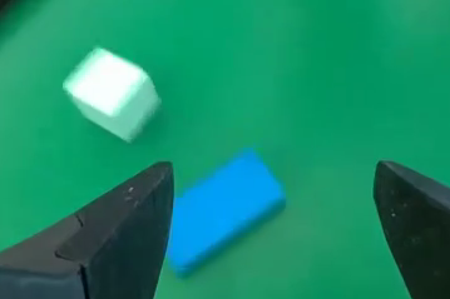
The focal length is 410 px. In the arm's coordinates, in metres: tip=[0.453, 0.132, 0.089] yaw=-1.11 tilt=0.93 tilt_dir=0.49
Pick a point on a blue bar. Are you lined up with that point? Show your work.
Blue bar: at (223, 209)
Spot straight below the gripper: (267, 264)
Offset right in the picture ~ -0.019 m
Offset up in the picture ~ 0.022 m
Picture right, in the arm's axes = (cos(yaw), sin(yaw)) = (cos(-1.11), sin(-1.11)) = (0.445, -0.896)
Picture up, in the arm's axes = (-sin(yaw), cos(yaw)) = (0.896, 0.445)
Move = offset right * picture right + offset up * picture up = -0.019 * (0.445, -0.896) + 0.022 * (0.896, 0.445) = (0.011, 0.027) m
Goal = tip + move = (0.453, 0.132) + (0.011, 0.027) = (0.464, 0.159) m
Length of the move = sqrt(0.011**2 + 0.027**2) = 0.029 m
Lined up (within 0.02 m)? 0.029 >= 0.02, so no
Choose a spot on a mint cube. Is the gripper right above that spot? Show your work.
Mint cube: at (110, 93)
Spot straight below the gripper: (267, 264)
Offset right in the picture ~ -0.074 m
Offset up in the picture ~ 0.074 m
Picture right, in the arm's axes = (cos(yaw), sin(yaw)) = (cos(-1.11), sin(-1.11)) = (0.445, -0.896)
Picture up, in the arm's axes = (-sin(yaw), cos(yaw)) = (0.896, 0.445)
Move = offset right * picture right + offset up * picture up = -0.074 * (0.445, -0.896) + 0.074 * (0.896, 0.445) = (0.033, 0.099) m
Goal = tip + move = (0.453, 0.132) + (0.033, 0.099) = (0.486, 0.231) m
Length of the move = sqrt(0.033**2 + 0.099**2) = 0.104 m
Lined up (within 0.02 m)? 0.104 >= 0.02, so no
